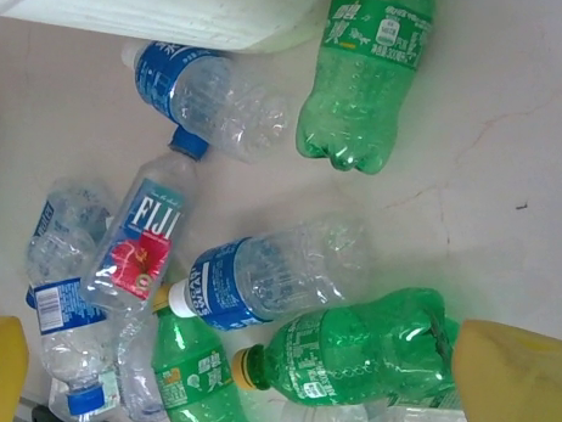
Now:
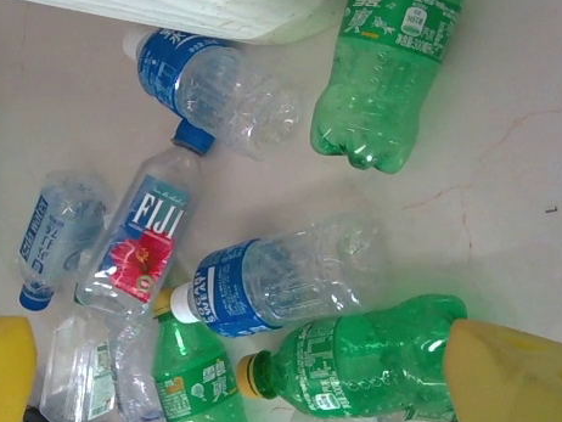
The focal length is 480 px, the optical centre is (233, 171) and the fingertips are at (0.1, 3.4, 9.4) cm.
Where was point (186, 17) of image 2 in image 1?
[177, 32]
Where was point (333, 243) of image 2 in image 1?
[318, 240]
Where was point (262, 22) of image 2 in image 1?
[249, 34]
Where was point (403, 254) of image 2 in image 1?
[385, 251]
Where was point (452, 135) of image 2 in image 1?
[429, 137]
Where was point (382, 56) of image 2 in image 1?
[359, 65]
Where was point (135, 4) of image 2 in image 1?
[128, 21]
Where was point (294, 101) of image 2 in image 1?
[283, 107]
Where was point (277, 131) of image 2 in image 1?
[267, 136]
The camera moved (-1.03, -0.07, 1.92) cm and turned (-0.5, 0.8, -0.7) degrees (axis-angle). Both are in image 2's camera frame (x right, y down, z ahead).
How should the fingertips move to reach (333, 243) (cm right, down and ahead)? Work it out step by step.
Match in image 1: (318, 240)
Lens distortion: small
Without the rotation = (318, 240) rotated by (0.5, -0.8, 0.7) degrees = (310, 237)
Shift in x = 310 - 333 = -23 px
Pixels from centre = 310 - 233 = 77 px
Depth = (focal length * move right - pixels from centre * move ahead) / shift = (480 * (-1.03) - 77 * 1.92) / (-23) = (-494.4 - 147.84) / (-23) = -642.24 / (-23) = 27.9 cm
Right of the camera = (x - centre x) * depth / focal length = (333 - 233) * 27.9 / 480 = 5.8 cm
Down from the camera = (y - centre y) * depth / focal length = (243 - 171) * 27.9 / 480 = 4.2 cm
Offset = (right, down, depth) - fingertips = (5.8, 4.2, 27.9) - (0.1, 3.4, 9.4) = (5.7, 0.8, 18.5) cm
Is that point where the fingertips would close? no
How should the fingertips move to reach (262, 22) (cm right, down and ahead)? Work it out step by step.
Match in image 1: (249, 34)
Lens distortion: small
Without the rotation = (249, 34) rotated by (0.5, -0.8, 0.7) degrees = (244, 30)
Shift in x = 244 - 262 = -18 px
Pixels from centre = 244 - 233 = 11 px
Depth = (focal length * move right - pixels from centre * move ahead) / shift = (480 * (-1.03) - 11 * 1.92) / (-18) = (-494.4 - 21.12) / (-18) = -515.52 / (-18) = 28.6 cm
Right of the camera = (x - centre x) * depth / focal length = (262 - 233) * 28.6 / 480 = 1.7 cm
Down from the camera = (y - centre y) * depth / focal length = (22 - 171) * 28.6 / 480 = -8.9 cm
Offset = (right, down, depth) - fingertips = (1.7, -8.9, 28.6) - (0.1, 3.4, 9.4) = (1.6, -12.3, 19.2) cm
Is that point where the fingertips would close? no
